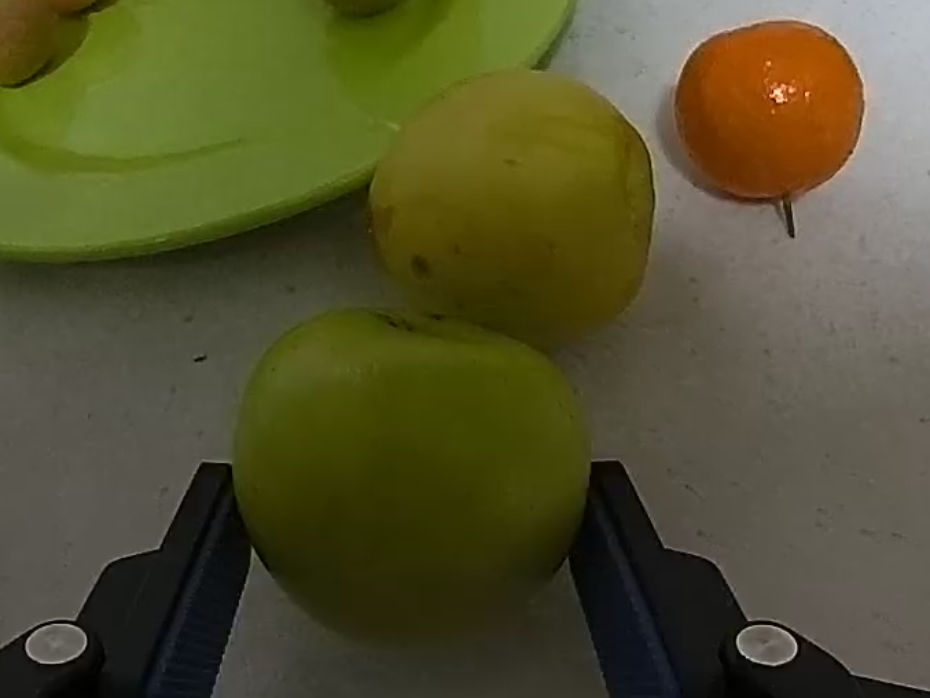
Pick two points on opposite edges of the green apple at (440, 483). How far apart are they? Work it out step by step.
Real size ≈ 4.5 cm
Edges: (233, 451), (581, 505)
Size in pixels = √((581 − 233)² + (505 − 451)²) = 352 px
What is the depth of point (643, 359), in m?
0.155
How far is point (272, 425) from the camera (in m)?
0.104
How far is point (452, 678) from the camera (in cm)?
12.2
